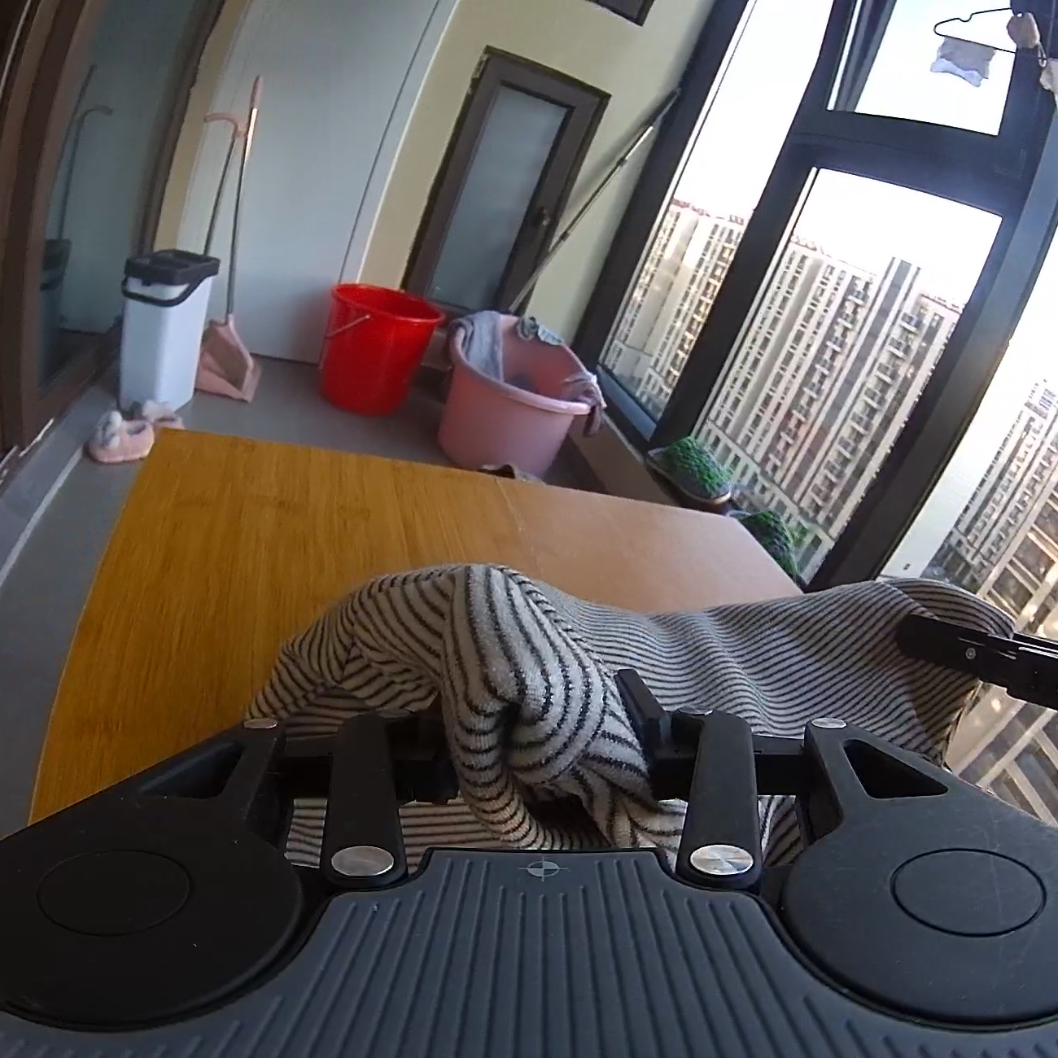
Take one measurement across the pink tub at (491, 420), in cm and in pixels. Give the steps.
True span ≈ 36.9 cm
Edges: (450, 388), (587, 403)
Span in pixels = √((587 - 450)² + (403 - 388)²) = 138 px
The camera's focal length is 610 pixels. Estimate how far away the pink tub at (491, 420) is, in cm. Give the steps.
Distance = focal length × true span / span in pixels = 610 × 36.9 / 138 = 163.1 cm
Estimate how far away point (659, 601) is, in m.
0.42
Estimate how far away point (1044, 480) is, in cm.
72.4
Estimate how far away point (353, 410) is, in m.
1.68
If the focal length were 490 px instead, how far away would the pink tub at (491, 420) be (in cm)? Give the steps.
Distance = focal length × true span / span in pixels = 490 × 36.9 / 138 = 131.0 cm
